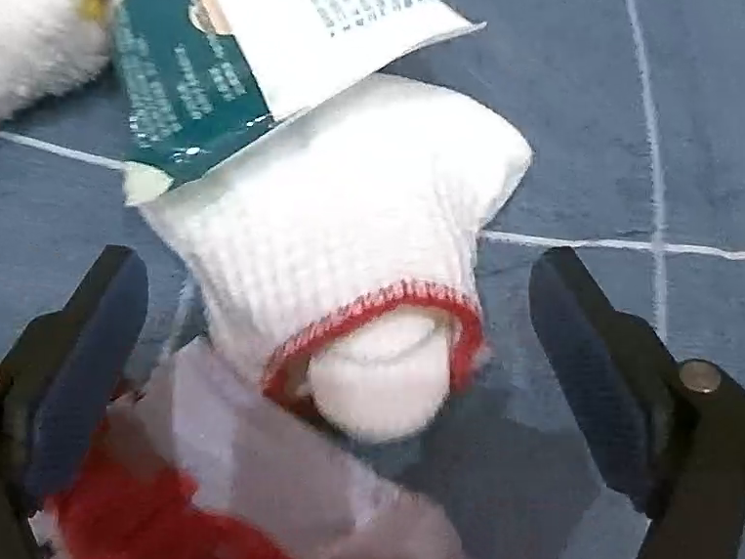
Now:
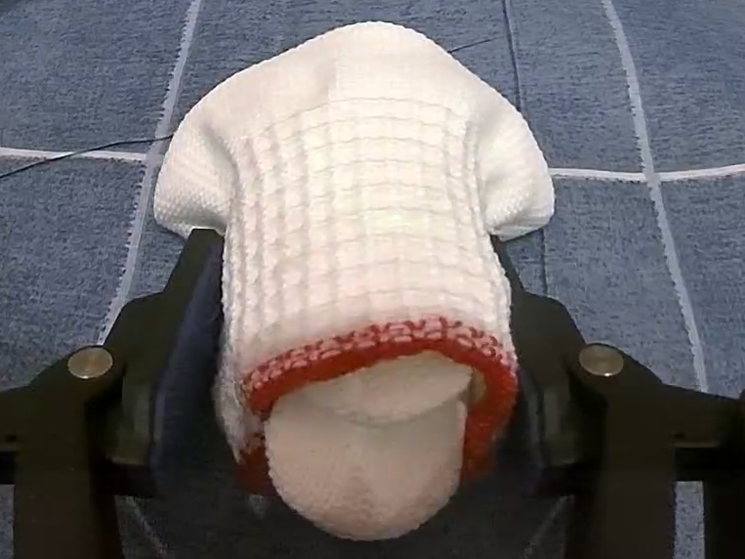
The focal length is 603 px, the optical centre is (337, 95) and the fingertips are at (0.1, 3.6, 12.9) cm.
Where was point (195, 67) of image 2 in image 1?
[668, 165]
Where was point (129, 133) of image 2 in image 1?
[631, 223]
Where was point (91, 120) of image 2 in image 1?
[589, 208]
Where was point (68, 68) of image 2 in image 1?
[548, 152]
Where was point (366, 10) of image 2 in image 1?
out of view
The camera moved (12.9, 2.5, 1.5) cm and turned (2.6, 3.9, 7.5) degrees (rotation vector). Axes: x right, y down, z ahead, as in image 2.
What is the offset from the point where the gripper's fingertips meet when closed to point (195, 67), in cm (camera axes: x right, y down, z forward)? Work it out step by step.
In image 1: (668, 165)
Lens distortion: too large to triangulate
Estimated depth ~ 15.6 cm
Right of the camera = (x - centre x) * depth / focal length = (195 - 337) * 15.6 / 603 = -3.7 cm
Down from the camera = (y - centre y) * depth / focal length = (67 - 95) * 15.6 / 603 = -0.7 cm
From the fingertips = (right, down, depth) - fingertips = (-3.7, -0.7, 15.6) - (0.1, 3.6, 12.9) = (-3.8, -4.3, 2.7) cm
Between the fingers? no
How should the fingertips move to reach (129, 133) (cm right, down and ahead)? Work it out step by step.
In image 1: (631, 223)
Lens distortion: too large to triangulate
Estimated depth ~ 14.3 cm
Right of the camera ~ -5.1 cm
Down from the camera ~ 0.9 cm
From the fingertips = (right, down, depth) - fingertips = (-5.1, 0.9, 14.3) - (0.1, 3.6, 12.9) = (-5.2, -2.7, 1.4) cm
Between the fingers? no
